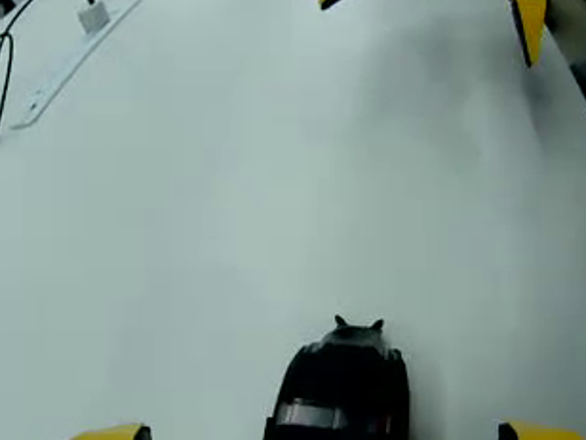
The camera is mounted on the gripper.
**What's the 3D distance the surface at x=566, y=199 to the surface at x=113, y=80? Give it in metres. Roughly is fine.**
0.45 meters.

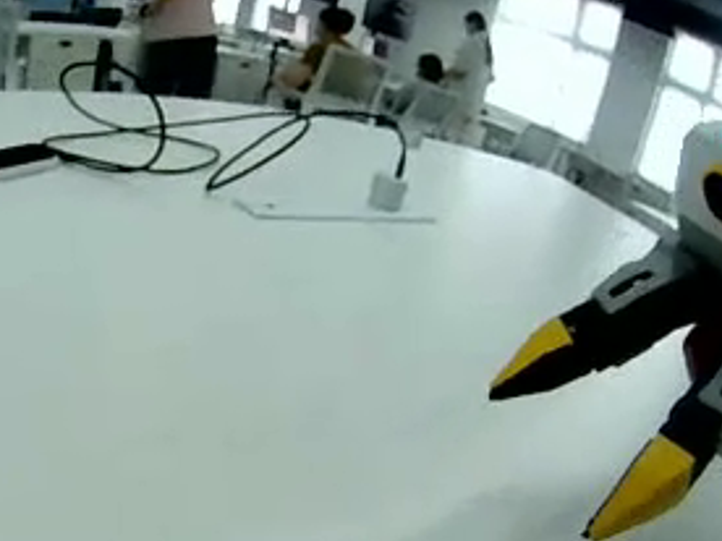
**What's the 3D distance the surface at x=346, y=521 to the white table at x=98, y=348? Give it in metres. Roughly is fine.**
0.16 meters.

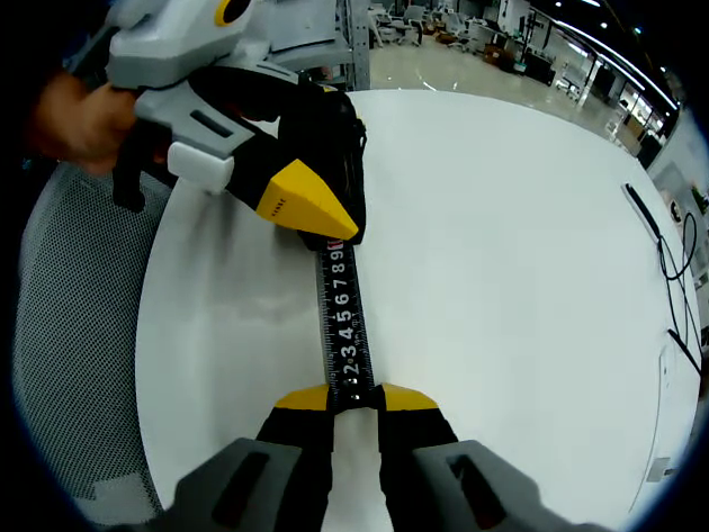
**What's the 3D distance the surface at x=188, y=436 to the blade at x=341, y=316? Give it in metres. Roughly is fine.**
0.15 meters.

